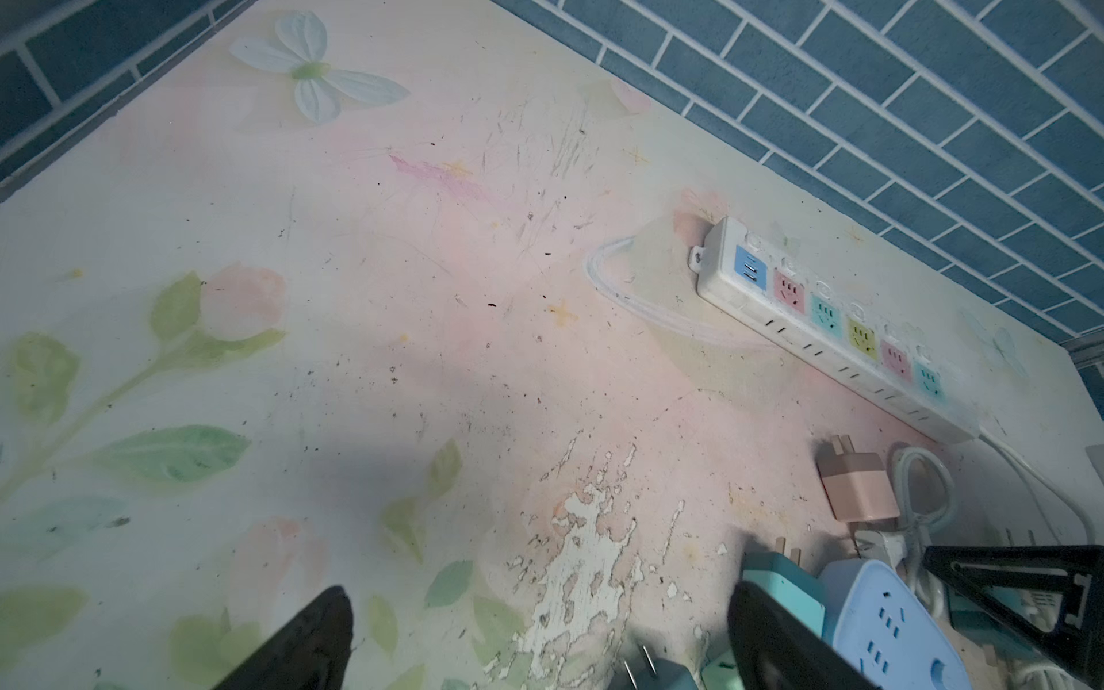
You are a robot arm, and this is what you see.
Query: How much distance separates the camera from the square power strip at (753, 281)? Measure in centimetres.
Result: About 32.5 cm.
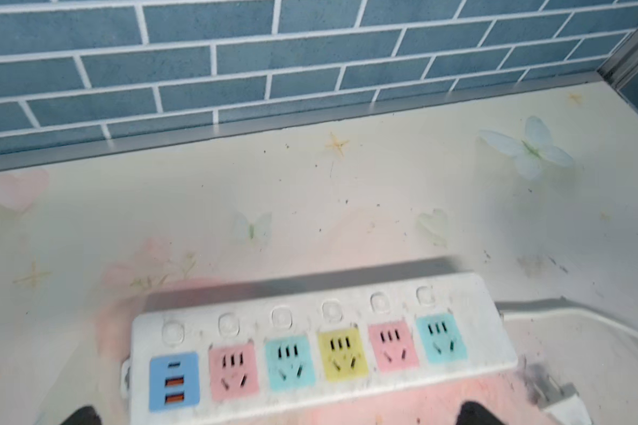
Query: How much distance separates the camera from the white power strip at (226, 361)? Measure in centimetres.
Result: About 26.7 cm.
